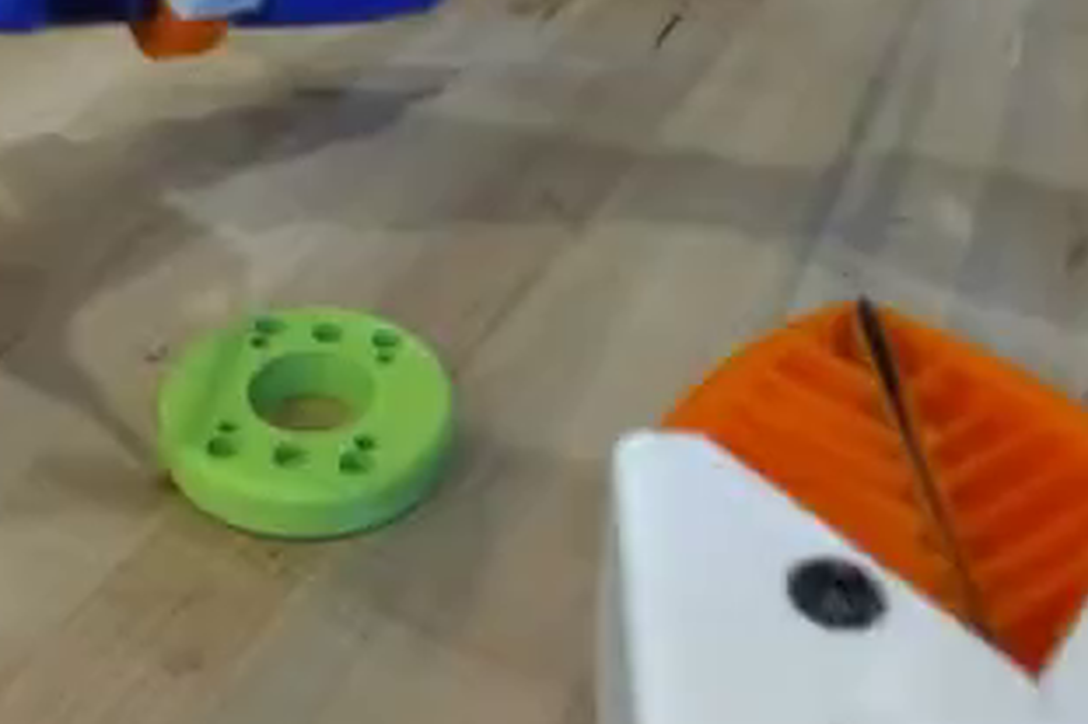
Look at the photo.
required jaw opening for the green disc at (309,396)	3.3 inches
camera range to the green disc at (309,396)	15.9 inches
